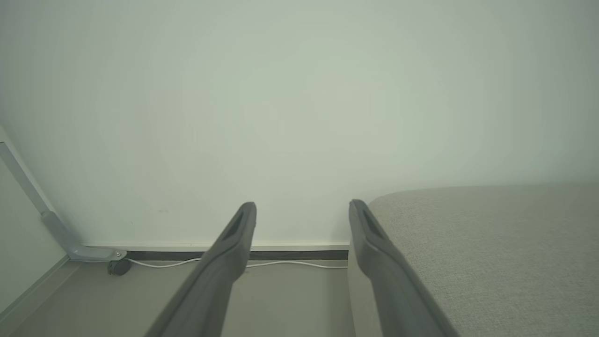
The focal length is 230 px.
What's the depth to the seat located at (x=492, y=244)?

30.4 centimetres

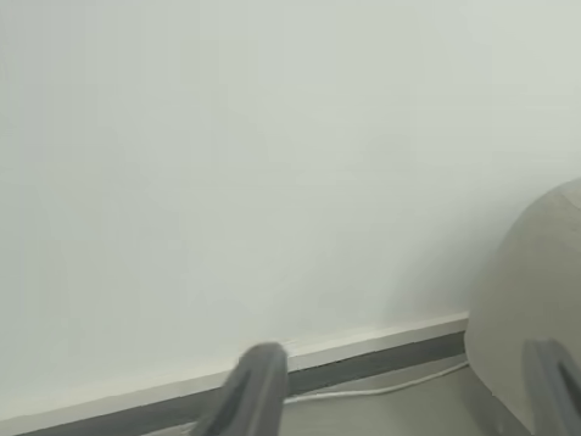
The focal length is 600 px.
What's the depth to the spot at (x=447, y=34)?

60.8 centimetres

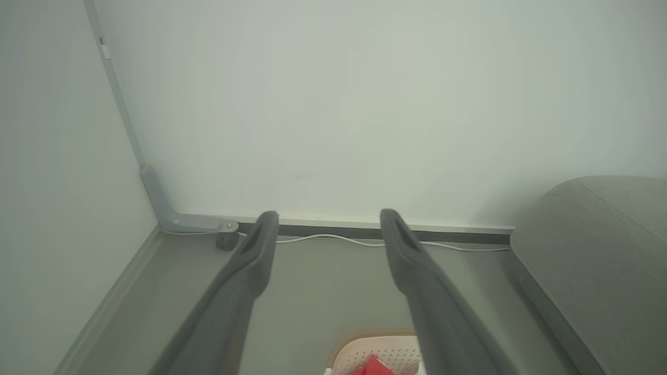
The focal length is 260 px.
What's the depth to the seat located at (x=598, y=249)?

44.9 centimetres

